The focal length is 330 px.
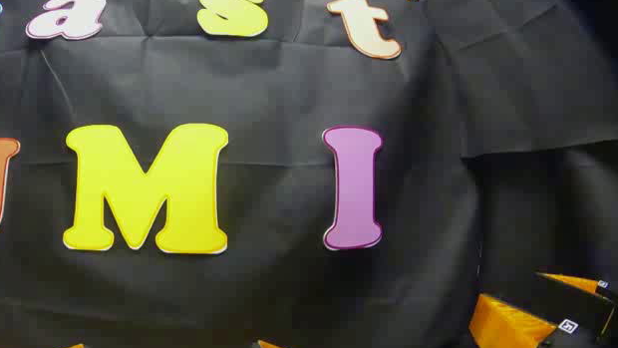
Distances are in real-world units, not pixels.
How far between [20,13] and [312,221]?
0.95 m

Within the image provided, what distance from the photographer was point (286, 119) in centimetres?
67.9

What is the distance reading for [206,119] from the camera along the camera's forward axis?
0.61m

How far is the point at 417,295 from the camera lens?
2.335ft

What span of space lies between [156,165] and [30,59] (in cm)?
44.3

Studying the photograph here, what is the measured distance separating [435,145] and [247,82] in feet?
1.63

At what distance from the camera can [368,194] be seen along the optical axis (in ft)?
2.35

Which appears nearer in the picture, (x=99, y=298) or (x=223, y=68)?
(x=99, y=298)

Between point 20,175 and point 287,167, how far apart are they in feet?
1.85

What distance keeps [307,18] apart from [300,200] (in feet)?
1.75

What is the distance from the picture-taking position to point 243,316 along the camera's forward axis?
0.57 m

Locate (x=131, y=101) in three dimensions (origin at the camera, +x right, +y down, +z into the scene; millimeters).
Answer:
(-339, -178, 554)

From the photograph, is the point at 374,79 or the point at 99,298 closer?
the point at 99,298

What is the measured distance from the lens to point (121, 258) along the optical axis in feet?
1.63

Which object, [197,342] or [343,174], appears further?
[343,174]

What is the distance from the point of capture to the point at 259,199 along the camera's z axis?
0.62m

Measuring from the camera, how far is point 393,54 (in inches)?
32.30

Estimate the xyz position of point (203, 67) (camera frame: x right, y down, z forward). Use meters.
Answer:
(-0.204, -0.265, 0.629)

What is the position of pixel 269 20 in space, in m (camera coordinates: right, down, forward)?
(-0.057, -0.435, 0.723)

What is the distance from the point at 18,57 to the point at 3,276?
0.60m

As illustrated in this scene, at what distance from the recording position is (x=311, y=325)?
631 millimetres
